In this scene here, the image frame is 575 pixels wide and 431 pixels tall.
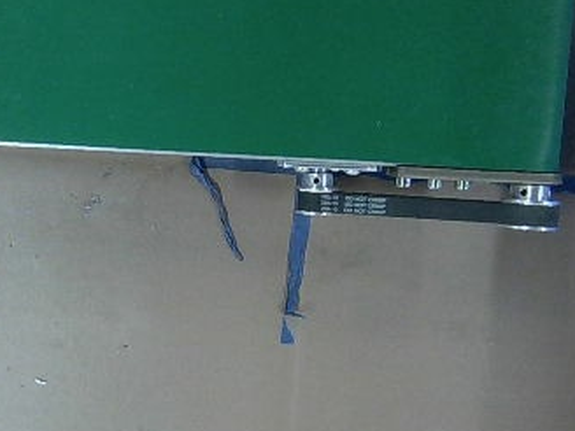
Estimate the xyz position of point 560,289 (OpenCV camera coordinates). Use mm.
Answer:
(154, 43, 476)

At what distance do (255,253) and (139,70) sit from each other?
13.2cm

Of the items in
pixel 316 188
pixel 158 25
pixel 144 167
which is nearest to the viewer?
pixel 158 25

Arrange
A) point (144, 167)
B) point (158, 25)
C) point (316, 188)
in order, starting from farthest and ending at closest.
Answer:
point (144, 167) → point (316, 188) → point (158, 25)

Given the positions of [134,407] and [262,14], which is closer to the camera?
[262,14]

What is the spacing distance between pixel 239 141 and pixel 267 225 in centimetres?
8.7

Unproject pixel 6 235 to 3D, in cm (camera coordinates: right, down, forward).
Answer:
(-15.9, 1.1, 44.5)

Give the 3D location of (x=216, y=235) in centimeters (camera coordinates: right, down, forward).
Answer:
(-4.0, 1.1, 45.6)

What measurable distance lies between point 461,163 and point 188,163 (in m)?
0.149

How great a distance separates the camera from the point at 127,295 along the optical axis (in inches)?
17.87

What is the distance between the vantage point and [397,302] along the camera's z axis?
1.537ft

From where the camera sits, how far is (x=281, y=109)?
0.383m

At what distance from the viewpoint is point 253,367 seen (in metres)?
0.464

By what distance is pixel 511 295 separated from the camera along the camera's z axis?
474 millimetres

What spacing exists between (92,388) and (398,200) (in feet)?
0.671

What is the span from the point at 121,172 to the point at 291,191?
9.6cm

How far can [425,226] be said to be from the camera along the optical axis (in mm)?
467

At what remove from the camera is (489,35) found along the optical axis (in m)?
0.391

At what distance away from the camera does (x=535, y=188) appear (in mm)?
398

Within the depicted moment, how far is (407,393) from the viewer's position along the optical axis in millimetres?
473

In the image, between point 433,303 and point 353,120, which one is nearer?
point 353,120

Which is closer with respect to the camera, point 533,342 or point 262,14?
point 262,14

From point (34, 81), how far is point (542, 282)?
0.984 feet
